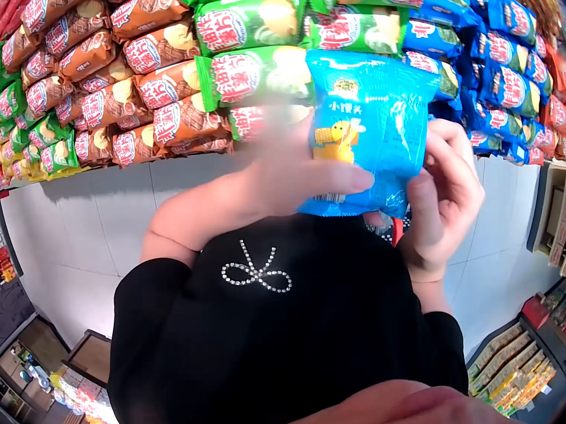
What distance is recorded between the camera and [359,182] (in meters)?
0.118

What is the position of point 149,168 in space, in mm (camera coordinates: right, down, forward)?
(-853, -277, 1288)

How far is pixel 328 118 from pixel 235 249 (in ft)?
0.482

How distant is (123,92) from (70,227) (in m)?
2.444

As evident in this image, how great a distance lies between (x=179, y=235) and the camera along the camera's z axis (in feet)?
0.779

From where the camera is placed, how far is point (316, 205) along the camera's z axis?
0.149 metres

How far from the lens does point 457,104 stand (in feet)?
0.718

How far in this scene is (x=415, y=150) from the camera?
112mm

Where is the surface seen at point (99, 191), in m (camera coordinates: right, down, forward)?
(-1.387, -0.145, 1.340)

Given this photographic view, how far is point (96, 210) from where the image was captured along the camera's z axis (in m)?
1.418

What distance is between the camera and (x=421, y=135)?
0.108 metres

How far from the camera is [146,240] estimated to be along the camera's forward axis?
262 mm

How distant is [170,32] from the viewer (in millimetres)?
152

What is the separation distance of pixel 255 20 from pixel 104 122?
0.737 ft

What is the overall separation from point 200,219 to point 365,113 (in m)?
0.167

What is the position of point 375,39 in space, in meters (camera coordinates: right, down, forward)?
(0.084, -0.149, 0.149)

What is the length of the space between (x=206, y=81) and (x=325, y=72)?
13.2 cm
